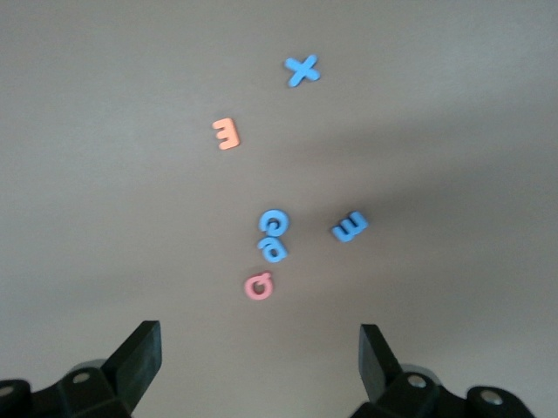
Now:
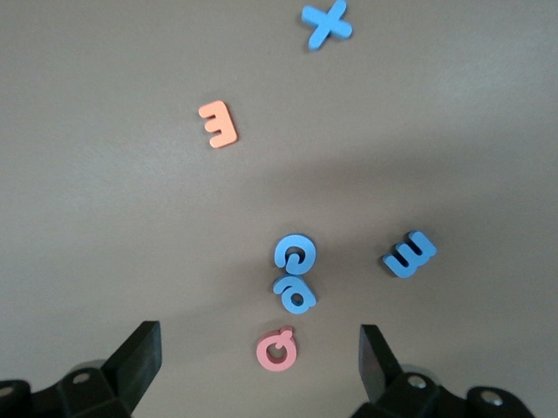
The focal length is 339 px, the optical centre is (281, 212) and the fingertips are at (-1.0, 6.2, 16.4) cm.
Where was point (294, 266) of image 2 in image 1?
[272, 231]
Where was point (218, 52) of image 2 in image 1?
[228, 84]
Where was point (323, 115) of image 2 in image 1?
[298, 130]
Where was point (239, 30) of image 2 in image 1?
[242, 70]
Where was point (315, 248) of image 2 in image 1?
[288, 219]
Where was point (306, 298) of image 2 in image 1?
[280, 252]
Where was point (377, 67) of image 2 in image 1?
[336, 100]
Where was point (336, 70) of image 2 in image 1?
[308, 101]
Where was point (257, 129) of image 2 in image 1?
[253, 137]
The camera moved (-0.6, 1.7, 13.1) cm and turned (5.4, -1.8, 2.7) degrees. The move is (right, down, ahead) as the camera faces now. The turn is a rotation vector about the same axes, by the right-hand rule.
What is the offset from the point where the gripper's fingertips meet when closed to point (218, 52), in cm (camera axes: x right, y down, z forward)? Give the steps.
In image 1: (228, 84)
Lens distortion: small
Without the rotation = (228, 84) rotated by (-5.4, 1.8, -2.7) degrees = (235, 122)
Parallax in y = 122 - 52 = 70 px
Pixels from centre = 122 - 212 = -90 px
Depth = (focal length * move down - pixels from centre * move ahead) / parallax = (339 * 1.7 - (-90) * 13.1) / 70 = (576.3 - (-1179)) / 70 = 1755.3 / 70 = 25.1 cm
Right of the camera: about -4.7 cm
Down from the camera: about -12.0 cm
Offset = (right, down, depth) - fingertips = (-4.7, -12.0, 25.1) - (-1.0, 6.2, 16.4) = (-3.7, -18.2, 8.7) cm
Would the fingertips close on that exact spot? no
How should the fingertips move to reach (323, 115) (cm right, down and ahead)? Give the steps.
In image 1: (298, 130)
Lens distortion: small
Without the rotation = (298, 130) rotated by (-5.4, 1.8, -2.7) degrees = (305, 162)
Parallax in y = 162 - 115 = 47 px
Pixels from centre = 162 - 212 = -50 px
Depth = (focal length * move down - pixels from centre * move ahead) / parallax = (339 * 1.7 - (-50) * 13.1) / 47 = (576.3 - (-655)) / 47 = 1231.3 / 47 = 26.2 cm
Right of the camera = (x - centre x) * depth / focal length = (323 - 281) * 26.2 / 339 = 3.2 cm
Down from the camera = (y - centre y) * depth / focal length = (115 - 212) * 26.2 / 339 = -7.5 cm
Offset = (right, down, depth) - fingertips = (3.2, -7.5, 26.2) - (-1.0, 6.2, 16.4) = (4.2, -13.7, 9.8) cm
Would the fingertips close on that exact spot? no
